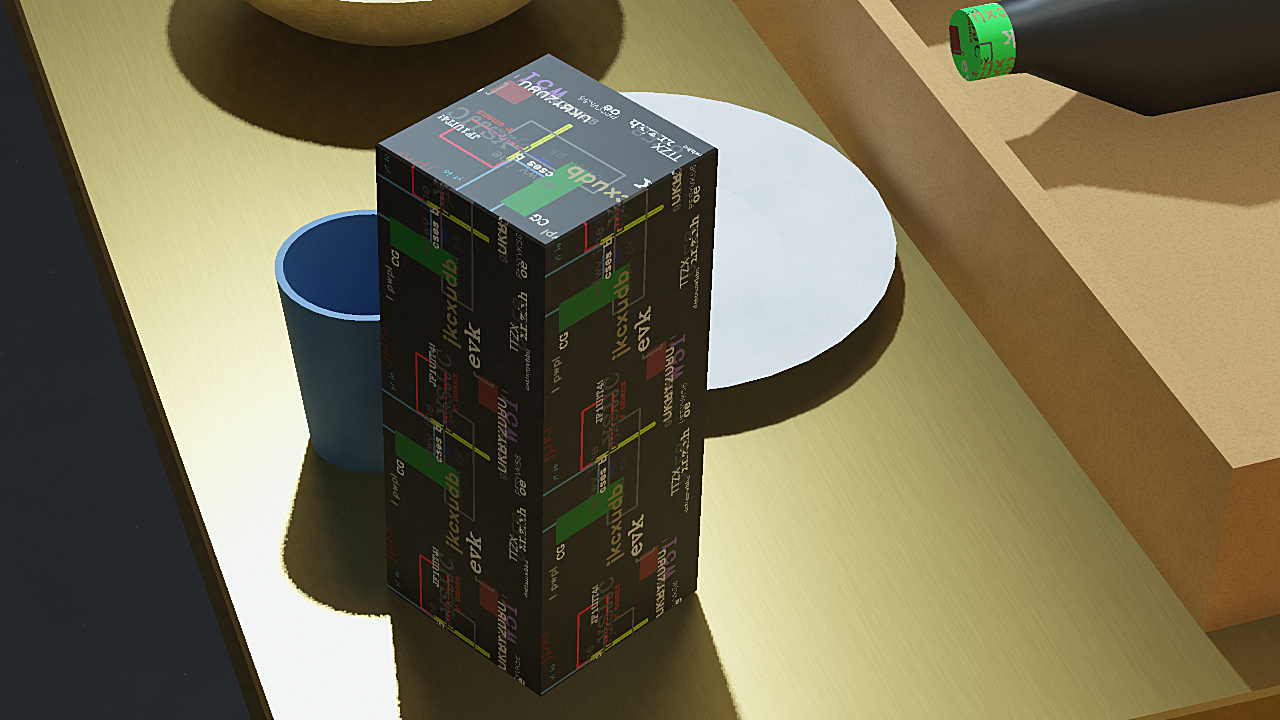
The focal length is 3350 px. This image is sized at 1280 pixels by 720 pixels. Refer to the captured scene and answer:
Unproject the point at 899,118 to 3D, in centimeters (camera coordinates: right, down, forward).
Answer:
(10.4, -9.6, 133.8)

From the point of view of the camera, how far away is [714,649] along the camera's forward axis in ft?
3.805

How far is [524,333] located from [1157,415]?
251 millimetres

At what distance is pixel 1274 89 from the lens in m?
1.413

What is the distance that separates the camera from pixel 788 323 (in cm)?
128.9

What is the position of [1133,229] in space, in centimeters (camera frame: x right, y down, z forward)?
(20.0, -5.3, 135.7)

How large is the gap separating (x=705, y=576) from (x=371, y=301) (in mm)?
166

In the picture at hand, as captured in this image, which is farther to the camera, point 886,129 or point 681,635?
point 886,129

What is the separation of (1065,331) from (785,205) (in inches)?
6.58

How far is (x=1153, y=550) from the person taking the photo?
3.931ft

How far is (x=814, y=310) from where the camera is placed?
1295 millimetres

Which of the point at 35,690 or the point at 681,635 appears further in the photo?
the point at 35,690

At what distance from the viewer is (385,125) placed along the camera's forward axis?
4.618 feet

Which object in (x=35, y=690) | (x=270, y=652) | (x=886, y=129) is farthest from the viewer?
(x=35, y=690)

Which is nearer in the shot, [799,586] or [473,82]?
[799,586]

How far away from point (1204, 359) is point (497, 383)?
342 millimetres

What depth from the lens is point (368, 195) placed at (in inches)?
53.83

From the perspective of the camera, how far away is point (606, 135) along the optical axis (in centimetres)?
106.9

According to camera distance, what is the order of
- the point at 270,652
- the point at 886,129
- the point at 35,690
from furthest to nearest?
1. the point at 35,690
2. the point at 886,129
3. the point at 270,652

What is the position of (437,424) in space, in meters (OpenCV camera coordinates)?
(-0.067, 0.021, 1.109)

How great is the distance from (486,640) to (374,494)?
3.83 inches

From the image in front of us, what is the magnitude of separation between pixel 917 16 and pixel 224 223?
33.2cm

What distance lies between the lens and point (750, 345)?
127.7cm
